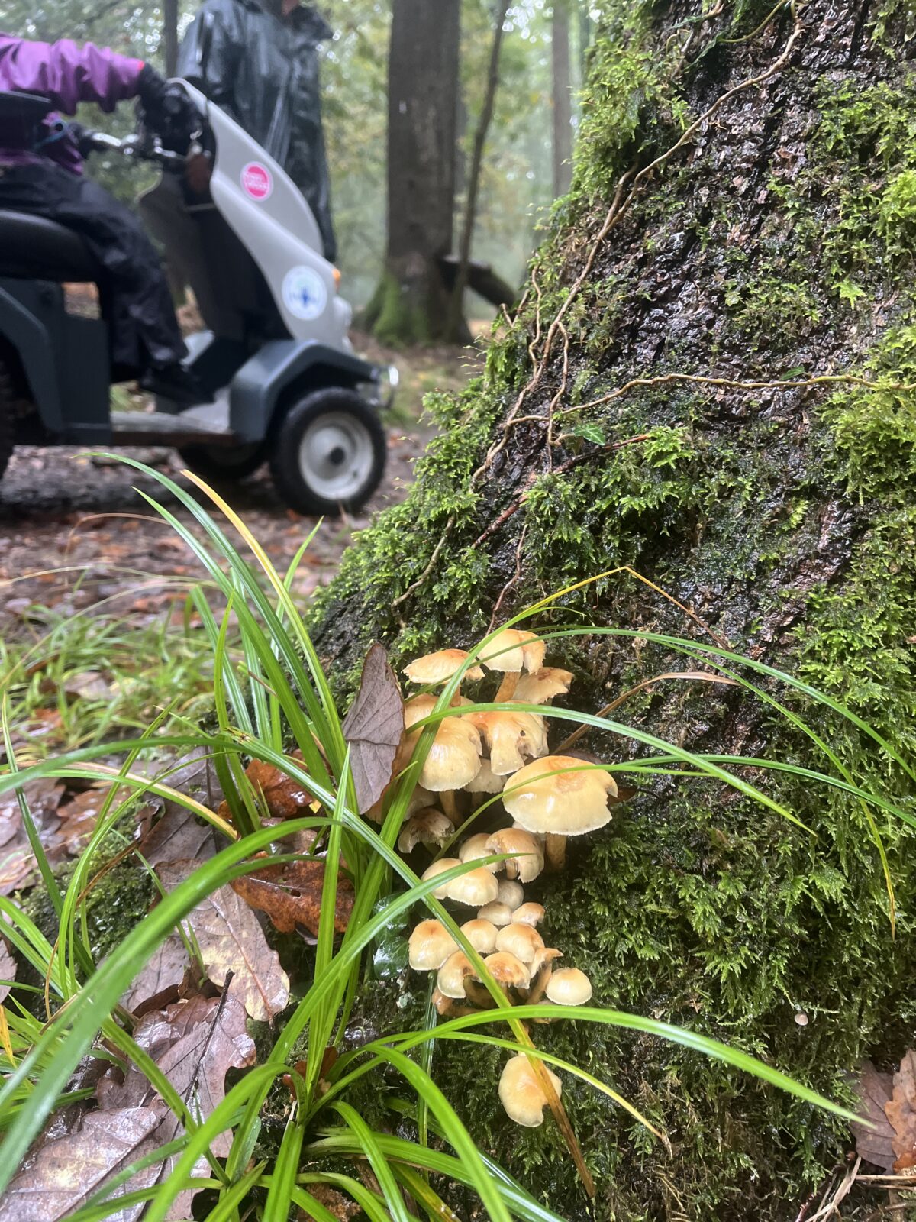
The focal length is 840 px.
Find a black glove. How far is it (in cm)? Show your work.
Pixel: (168, 110)
Edge pixels: (143, 65), (187, 150)
Apparent size = √((187 - 143)² + (150 - 65)²) = 96 px
Actual size ≈ 20.5 cm
Depth = focal length × actual size / apparent size = 840 × 20.5 / 96 = 179.4 cm
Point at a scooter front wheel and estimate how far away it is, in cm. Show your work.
Pixel: (329, 452)
Edge pixels: (309, 513), (348, 390)
Apparent size = √((348 - 309)² + (513 - 390)²) = 129 px
Actual size ≈ 34.4 cm
Depth = focal length × actual size / apparent size = 840 × 34.4 / 129 = 224.0 cm
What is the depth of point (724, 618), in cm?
61.2
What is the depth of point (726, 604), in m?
0.613
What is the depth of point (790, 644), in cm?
59.8
